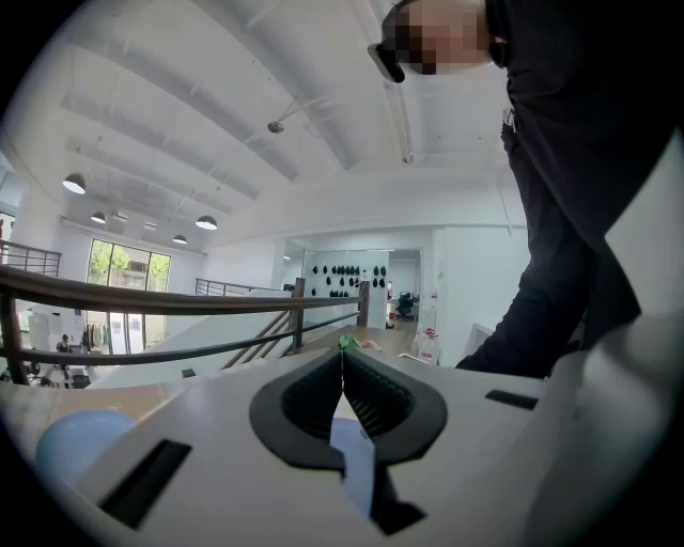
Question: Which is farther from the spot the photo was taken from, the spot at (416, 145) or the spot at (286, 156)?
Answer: the spot at (286, 156)

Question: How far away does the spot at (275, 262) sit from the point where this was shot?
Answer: 3.98 metres

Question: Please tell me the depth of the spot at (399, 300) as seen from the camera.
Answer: 6.72 metres

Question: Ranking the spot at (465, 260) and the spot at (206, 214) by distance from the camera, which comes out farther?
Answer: the spot at (206, 214)

